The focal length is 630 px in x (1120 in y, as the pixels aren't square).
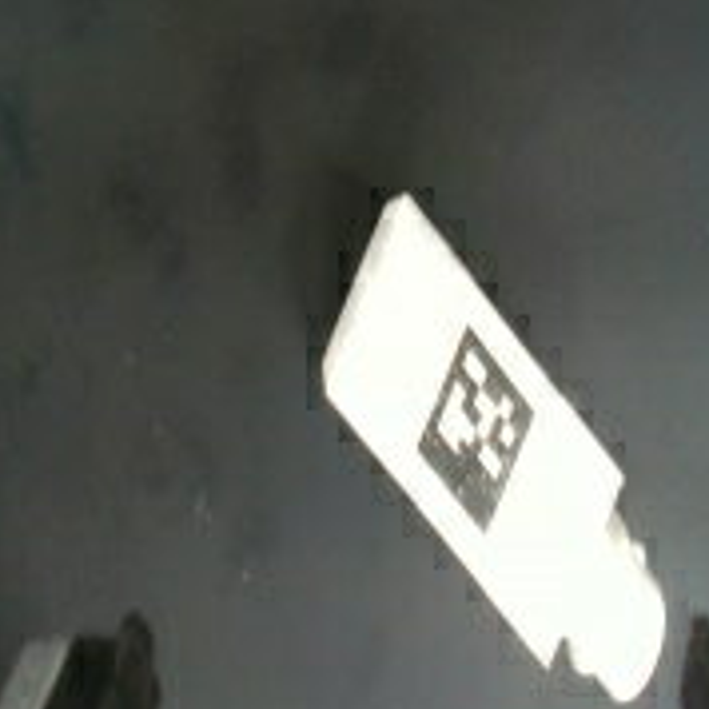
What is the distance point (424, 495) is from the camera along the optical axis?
138 millimetres

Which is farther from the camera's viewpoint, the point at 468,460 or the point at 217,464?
the point at 217,464

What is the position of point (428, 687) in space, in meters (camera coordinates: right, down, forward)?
(0.020, 0.051, 0.170)

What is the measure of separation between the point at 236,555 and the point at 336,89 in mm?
72

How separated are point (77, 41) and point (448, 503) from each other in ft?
0.353

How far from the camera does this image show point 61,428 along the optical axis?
0.521ft

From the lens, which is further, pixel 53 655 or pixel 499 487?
pixel 499 487

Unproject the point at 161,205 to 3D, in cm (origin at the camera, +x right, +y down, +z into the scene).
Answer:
(-4.8, -2.1, 15.8)

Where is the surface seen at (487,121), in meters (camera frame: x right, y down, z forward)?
(0.035, -0.035, 0.164)

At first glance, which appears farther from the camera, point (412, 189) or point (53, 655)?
point (412, 189)

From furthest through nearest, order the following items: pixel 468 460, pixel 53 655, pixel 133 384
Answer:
pixel 133 384
pixel 468 460
pixel 53 655

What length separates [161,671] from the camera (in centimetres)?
16.4

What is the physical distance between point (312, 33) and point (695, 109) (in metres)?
0.104

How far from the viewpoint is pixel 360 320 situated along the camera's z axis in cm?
13.4

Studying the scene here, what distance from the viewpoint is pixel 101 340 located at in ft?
0.520

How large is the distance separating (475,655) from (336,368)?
0.068 meters

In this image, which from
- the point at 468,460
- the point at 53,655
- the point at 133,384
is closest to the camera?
the point at 53,655

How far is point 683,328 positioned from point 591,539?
0.182 ft

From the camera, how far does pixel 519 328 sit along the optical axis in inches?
6.61

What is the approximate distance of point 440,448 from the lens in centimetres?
13.7

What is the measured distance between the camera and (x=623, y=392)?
6.74 inches

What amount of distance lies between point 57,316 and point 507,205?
115 millimetres

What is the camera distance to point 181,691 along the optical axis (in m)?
0.164
